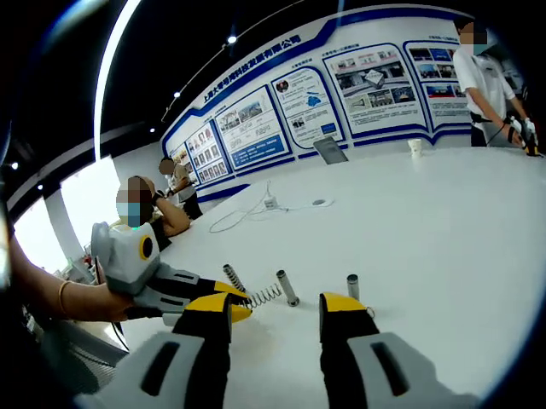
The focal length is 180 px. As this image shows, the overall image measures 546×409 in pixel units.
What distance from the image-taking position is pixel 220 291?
0.643 feet

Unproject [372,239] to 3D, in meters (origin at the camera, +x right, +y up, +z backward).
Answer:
(0.170, -0.050, -0.282)

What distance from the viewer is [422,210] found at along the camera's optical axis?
0.281 meters

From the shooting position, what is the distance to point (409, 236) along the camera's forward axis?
24.1cm

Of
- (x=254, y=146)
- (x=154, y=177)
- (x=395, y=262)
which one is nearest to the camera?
(x=395, y=262)

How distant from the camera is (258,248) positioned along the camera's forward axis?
1.310ft

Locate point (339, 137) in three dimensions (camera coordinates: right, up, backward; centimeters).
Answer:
(76.8, 88.3, -194.0)

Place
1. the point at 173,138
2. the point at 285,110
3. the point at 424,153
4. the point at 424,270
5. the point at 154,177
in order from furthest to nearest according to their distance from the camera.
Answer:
the point at 154,177 → the point at 173,138 → the point at 285,110 → the point at 424,153 → the point at 424,270

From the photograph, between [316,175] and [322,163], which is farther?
[322,163]

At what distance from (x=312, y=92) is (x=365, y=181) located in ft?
6.009

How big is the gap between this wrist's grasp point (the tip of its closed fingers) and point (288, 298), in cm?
10.5

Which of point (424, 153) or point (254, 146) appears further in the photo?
point (254, 146)

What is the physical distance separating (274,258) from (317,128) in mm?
2082

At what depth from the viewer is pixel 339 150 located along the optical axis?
4.788 ft

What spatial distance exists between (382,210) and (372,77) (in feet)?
6.447

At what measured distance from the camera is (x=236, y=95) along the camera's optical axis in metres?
2.306

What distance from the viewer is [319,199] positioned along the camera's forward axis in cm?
55.1

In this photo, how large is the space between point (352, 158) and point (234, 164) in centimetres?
196.8

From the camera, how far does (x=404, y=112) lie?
1370 millimetres

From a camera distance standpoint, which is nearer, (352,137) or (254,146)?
(352,137)

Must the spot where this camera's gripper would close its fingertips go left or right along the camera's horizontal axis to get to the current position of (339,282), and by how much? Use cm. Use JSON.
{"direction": "right", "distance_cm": 8.4}

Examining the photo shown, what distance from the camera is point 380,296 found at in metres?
0.173

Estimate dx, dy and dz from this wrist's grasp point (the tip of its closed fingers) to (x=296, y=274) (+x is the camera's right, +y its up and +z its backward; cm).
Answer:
(2.8, -4.1, -14.9)

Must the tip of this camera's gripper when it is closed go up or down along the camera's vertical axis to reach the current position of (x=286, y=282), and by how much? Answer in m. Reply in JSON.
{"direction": "down", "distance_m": 0.025}

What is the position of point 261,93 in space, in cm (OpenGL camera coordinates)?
(-20.7, 164.1, -211.0)

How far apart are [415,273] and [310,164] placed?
2.274m

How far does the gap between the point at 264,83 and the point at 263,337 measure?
8.681 ft
